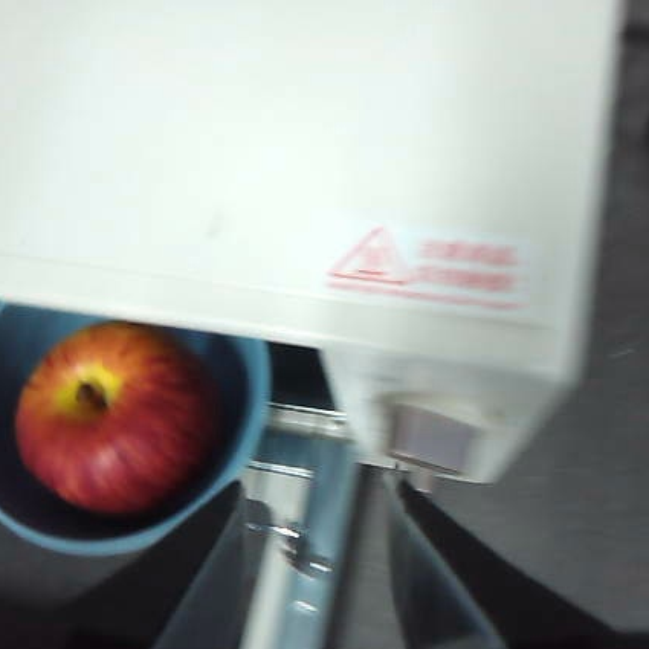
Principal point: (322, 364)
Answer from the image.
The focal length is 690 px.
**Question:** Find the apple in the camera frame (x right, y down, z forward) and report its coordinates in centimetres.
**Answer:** [-7.3, 1.5, 24.6]

